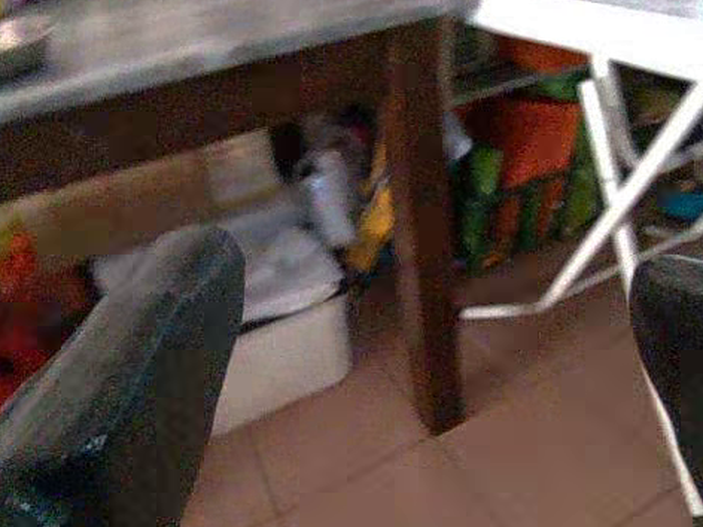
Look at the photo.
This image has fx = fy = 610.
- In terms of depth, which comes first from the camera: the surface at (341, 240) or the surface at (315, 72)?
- The surface at (315, 72).
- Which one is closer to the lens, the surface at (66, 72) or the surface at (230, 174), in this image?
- The surface at (66, 72).
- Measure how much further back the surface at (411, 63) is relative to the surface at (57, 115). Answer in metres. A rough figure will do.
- 0.10 meters.
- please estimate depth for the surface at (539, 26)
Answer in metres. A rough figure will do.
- 0.55 meters.
